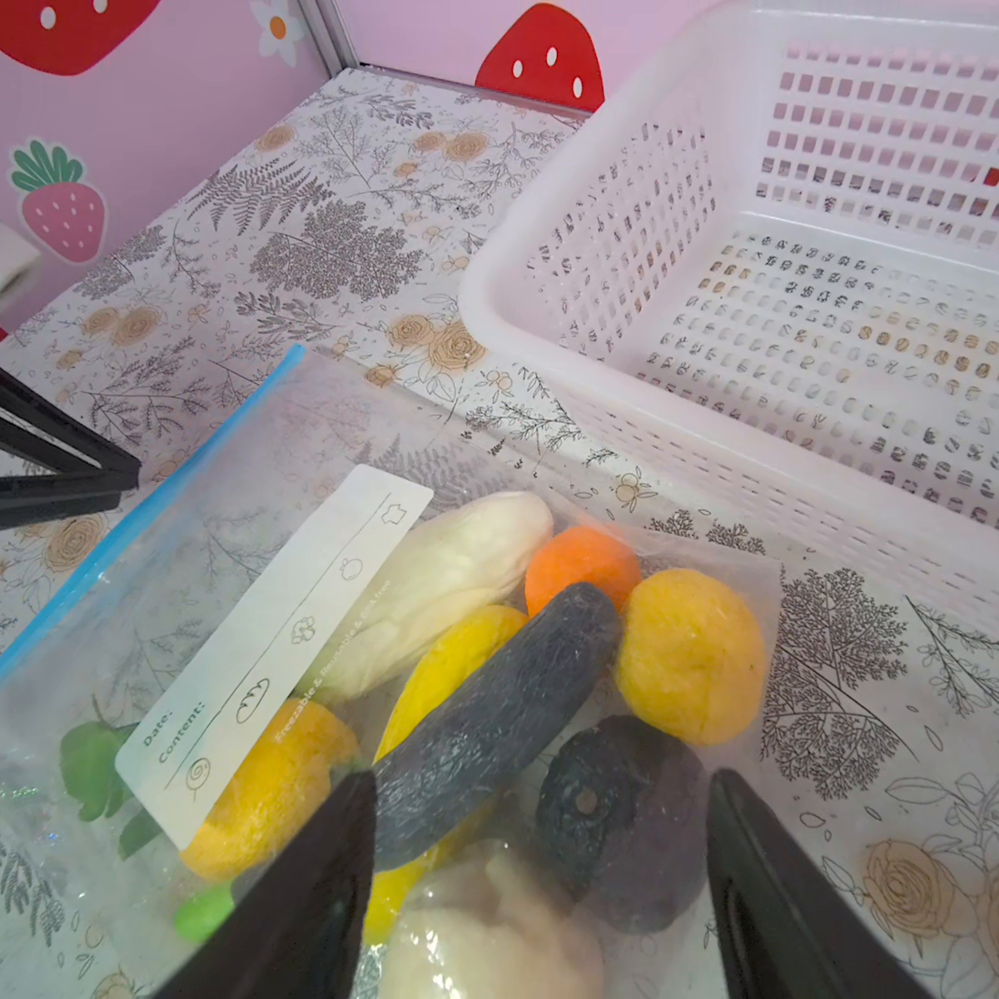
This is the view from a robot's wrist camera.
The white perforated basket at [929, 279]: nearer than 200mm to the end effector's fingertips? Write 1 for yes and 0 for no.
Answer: 0
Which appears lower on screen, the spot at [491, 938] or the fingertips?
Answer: the spot at [491, 938]
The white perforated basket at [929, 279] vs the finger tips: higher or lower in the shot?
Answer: higher
